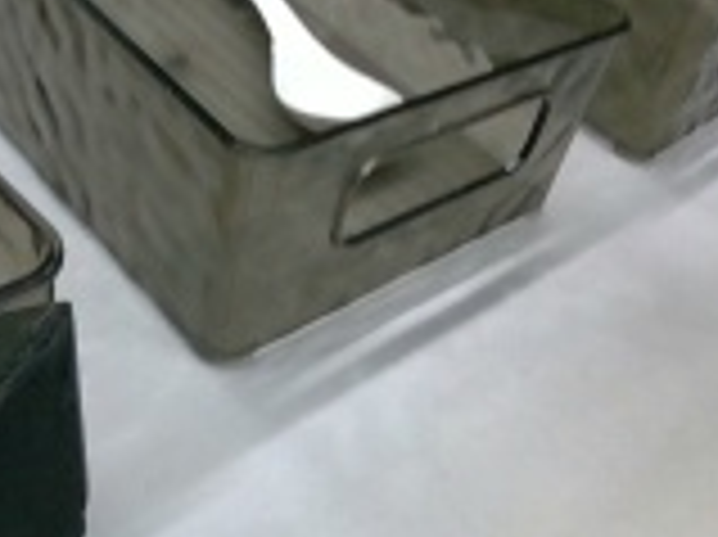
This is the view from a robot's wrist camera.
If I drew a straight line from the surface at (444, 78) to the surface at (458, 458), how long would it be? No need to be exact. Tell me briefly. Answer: Approximately 162 mm.
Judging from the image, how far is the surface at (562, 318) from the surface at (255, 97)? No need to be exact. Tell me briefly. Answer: Roughly 139 mm.
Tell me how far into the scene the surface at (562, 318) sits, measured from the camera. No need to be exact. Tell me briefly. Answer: Its depth is about 316 mm.
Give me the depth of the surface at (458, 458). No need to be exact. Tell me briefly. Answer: Looks like 267 mm.
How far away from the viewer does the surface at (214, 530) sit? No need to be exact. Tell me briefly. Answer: The surface at (214, 530) sits about 236 mm away.
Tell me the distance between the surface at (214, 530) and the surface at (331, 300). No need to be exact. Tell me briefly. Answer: Best guess: 79 mm.
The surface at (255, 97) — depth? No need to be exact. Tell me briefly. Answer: The camera is 364 mm from the surface at (255, 97).
